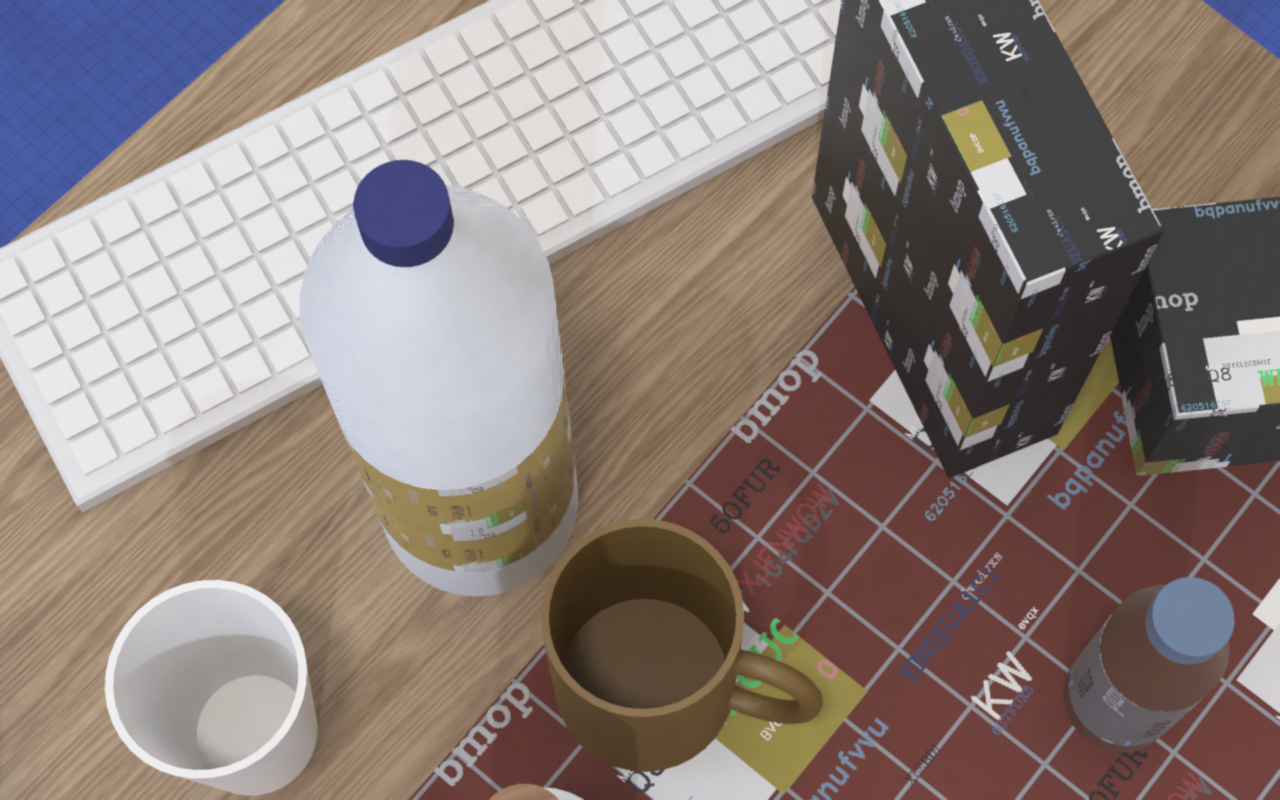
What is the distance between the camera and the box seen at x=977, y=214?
~78.8 centimeters
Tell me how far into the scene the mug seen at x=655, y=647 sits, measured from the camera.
~94.4 centimeters
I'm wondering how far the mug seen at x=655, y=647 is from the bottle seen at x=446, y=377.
~25.5 centimeters
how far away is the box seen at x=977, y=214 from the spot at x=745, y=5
~28.6 centimeters
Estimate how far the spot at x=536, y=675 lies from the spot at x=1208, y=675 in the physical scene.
~28.5 centimeters
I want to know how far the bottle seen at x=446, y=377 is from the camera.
~72.7 centimeters
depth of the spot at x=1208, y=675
~83.0 centimeters
